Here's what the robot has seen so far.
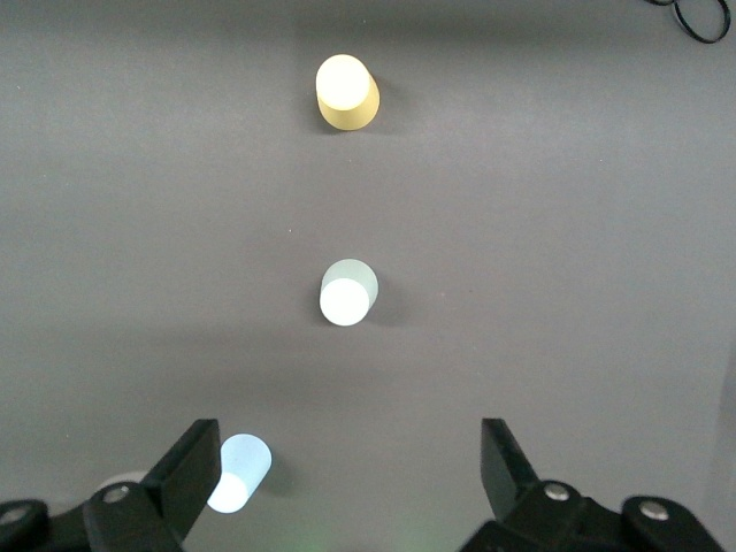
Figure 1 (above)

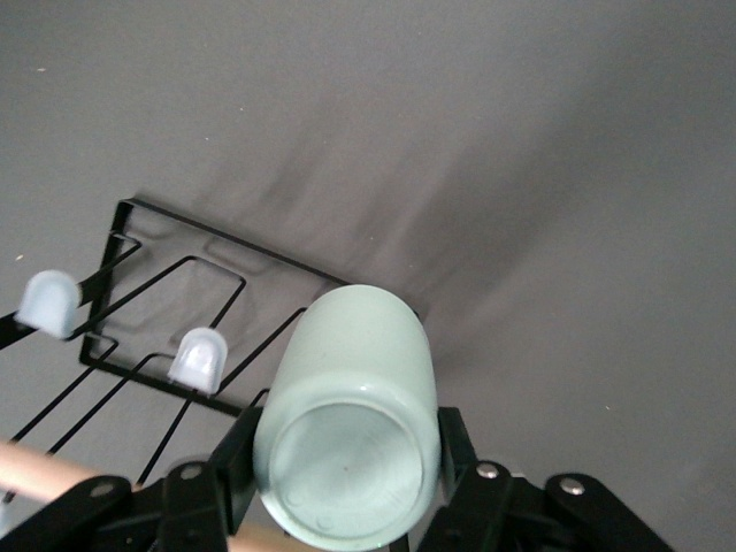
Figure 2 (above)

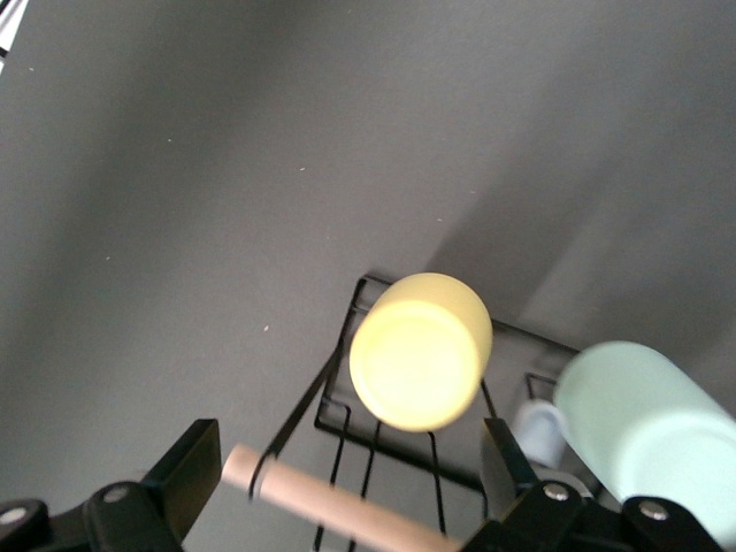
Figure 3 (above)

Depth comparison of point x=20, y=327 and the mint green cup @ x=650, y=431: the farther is point x=20, y=327.
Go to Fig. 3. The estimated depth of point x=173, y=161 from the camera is 34.8 cm.
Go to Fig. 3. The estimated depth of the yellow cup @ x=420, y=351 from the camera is 18.1 cm.
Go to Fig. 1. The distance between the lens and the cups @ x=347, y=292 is 50.1 cm.
